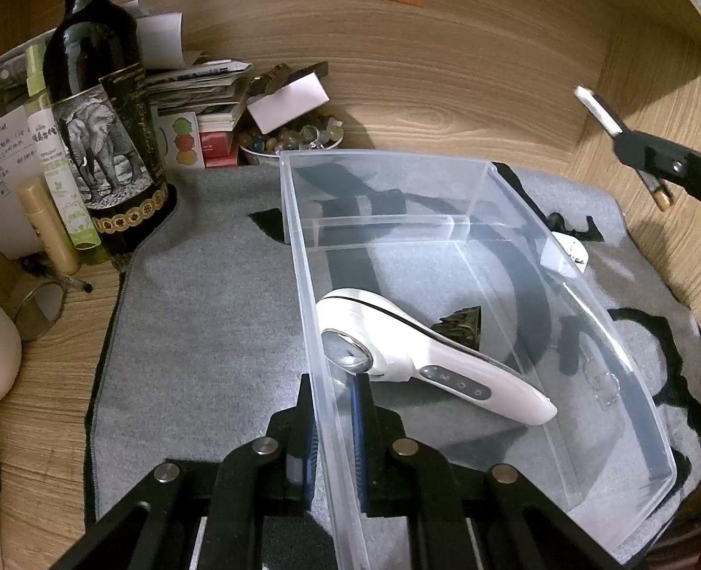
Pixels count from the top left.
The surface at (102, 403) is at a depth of 14.4 centimetres.
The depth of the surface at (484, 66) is 32.1 centimetres.
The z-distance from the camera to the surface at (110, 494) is 11.0 centimetres.
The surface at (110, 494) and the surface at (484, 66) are 54.2 centimetres apart.
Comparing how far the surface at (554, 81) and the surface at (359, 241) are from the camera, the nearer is the surface at (359, 241).
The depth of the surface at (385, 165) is 21.7 centimetres.
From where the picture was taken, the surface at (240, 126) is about 27.3 centimetres away.
